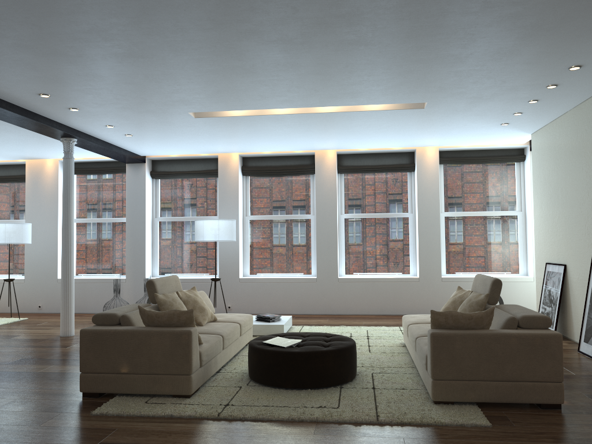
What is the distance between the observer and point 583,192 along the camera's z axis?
6.31m

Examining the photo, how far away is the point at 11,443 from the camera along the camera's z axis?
339 cm

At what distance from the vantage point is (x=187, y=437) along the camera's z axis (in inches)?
136

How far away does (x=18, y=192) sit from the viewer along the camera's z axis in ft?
34.7

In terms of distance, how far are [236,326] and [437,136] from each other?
178 inches

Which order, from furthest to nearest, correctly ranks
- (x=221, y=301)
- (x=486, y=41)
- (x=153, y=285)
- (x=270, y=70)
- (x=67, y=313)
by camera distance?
(x=221, y=301)
(x=67, y=313)
(x=153, y=285)
(x=270, y=70)
(x=486, y=41)

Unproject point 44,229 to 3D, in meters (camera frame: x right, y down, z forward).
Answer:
(-4.94, 0.14, 10.08)

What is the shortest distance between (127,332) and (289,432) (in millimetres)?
1690

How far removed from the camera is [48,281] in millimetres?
10023

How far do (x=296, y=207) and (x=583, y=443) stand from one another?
7.05 metres

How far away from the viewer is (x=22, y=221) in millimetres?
10496

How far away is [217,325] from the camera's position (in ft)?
19.1

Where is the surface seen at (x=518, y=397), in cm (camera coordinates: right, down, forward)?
(172, 136, 397)

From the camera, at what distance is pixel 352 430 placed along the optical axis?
356 cm

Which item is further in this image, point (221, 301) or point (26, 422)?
point (221, 301)

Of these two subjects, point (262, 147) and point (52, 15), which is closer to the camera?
point (52, 15)

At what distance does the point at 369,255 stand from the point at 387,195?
1.20 metres

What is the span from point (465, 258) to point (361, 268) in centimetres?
191

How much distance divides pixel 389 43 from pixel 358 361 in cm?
327

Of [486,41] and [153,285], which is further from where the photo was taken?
[153,285]

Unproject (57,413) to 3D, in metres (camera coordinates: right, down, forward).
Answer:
(-1.86, 1.49, 3.99)

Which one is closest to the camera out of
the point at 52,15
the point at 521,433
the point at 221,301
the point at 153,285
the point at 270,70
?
the point at 521,433

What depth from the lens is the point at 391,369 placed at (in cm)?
517
